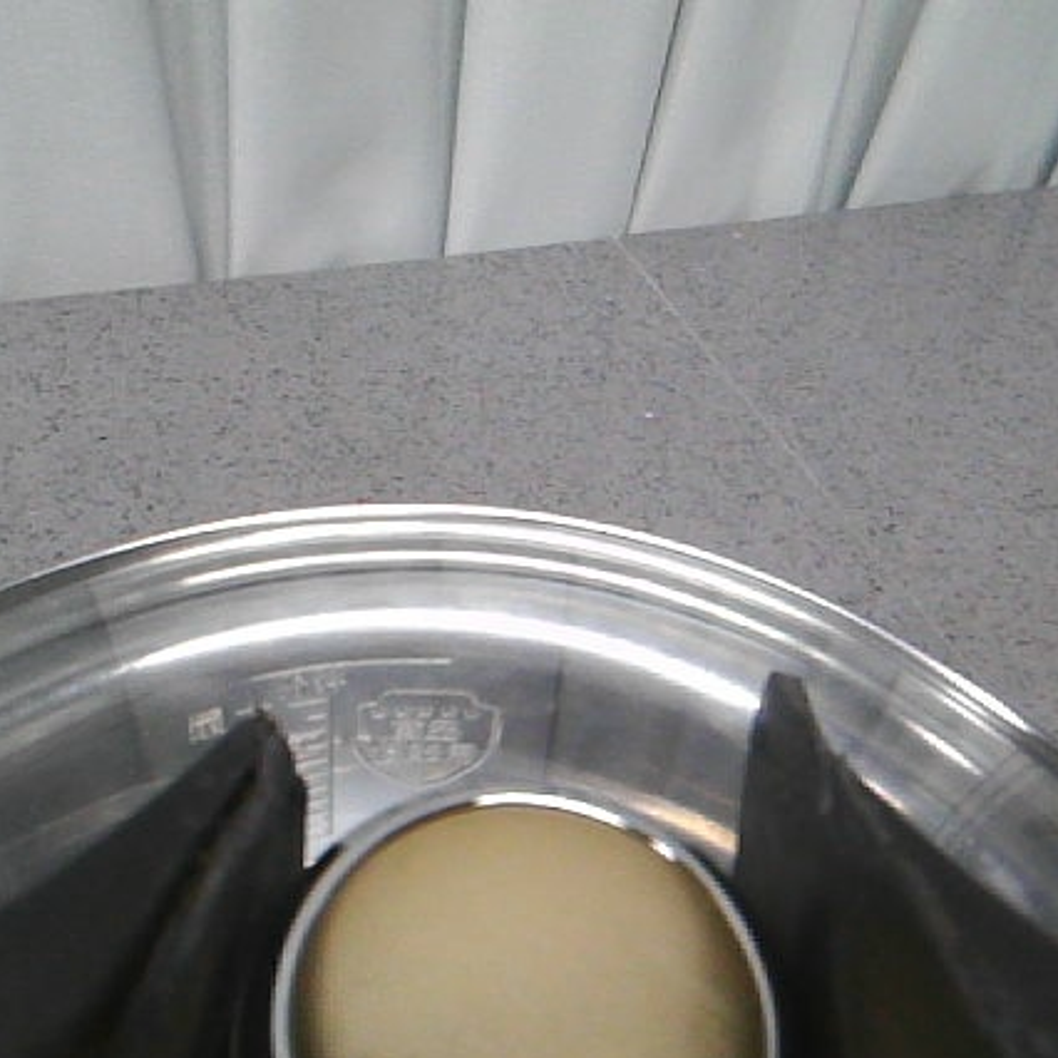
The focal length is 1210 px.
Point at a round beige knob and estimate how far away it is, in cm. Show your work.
Position in the image: (527, 997)
Edges: (274, 990), (771, 990)
Size in the image = 771 − 274 = 497 px
True size ≈ 3.9 cm
Depth = focal length × true size ÷ size in the image = 1210 × 3.9 ÷ 497 = 9.5 cm
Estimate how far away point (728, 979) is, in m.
0.099
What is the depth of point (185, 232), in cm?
48.9
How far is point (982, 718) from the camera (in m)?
0.195
